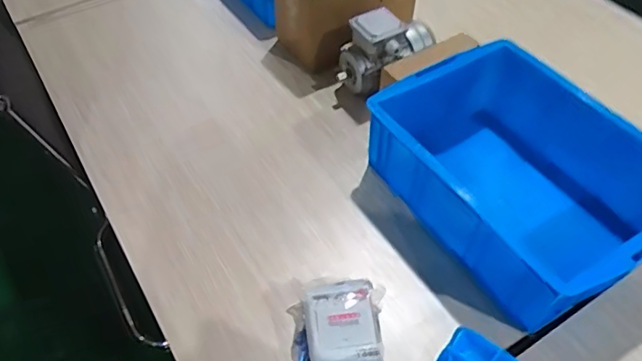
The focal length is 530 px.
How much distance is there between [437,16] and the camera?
1351 millimetres

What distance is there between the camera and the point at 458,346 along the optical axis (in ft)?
1.41

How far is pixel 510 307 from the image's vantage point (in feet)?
2.53

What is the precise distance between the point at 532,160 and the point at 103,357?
1.70 metres

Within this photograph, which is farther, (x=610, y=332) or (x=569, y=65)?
(x=569, y=65)

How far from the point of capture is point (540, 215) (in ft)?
2.98

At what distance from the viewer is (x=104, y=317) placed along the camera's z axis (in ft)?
6.72

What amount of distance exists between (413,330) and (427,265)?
129 mm

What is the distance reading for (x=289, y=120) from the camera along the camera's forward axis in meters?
1.09

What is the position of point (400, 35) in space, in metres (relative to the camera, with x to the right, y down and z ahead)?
(0.149, -0.273, 1.026)

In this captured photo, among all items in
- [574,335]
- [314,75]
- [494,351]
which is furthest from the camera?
[314,75]

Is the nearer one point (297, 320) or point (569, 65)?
point (297, 320)

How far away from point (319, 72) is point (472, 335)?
867 millimetres

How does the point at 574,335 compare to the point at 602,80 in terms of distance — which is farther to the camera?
the point at 602,80

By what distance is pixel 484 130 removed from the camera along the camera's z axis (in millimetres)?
1015

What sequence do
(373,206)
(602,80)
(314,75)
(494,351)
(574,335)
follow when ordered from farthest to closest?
(602,80) > (314,75) > (373,206) > (574,335) > (494,351)

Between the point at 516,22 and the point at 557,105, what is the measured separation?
47.3 centimetres

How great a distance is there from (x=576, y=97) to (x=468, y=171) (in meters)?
0.21

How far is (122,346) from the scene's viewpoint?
1.98m

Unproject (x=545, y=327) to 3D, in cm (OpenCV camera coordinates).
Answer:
(30.9, 20.3, 75.1)

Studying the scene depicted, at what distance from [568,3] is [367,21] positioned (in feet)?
1.82

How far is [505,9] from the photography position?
132.4 centimetres

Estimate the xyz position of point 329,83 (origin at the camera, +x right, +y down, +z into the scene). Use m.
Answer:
(0.018, -0.202, 1.124)
